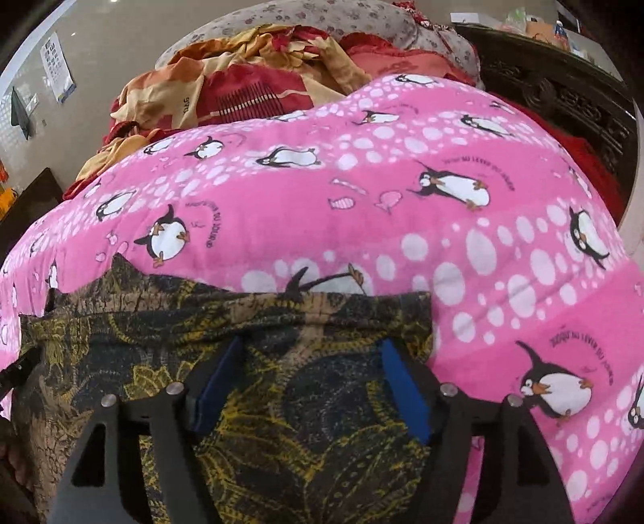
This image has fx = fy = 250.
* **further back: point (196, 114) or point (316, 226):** Point (196, 114).
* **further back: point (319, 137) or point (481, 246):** Point (319, 137).
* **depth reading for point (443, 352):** 9.8 centimetres.
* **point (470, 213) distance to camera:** 11.2 centimetres.
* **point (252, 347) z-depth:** 10.8 centimetres.
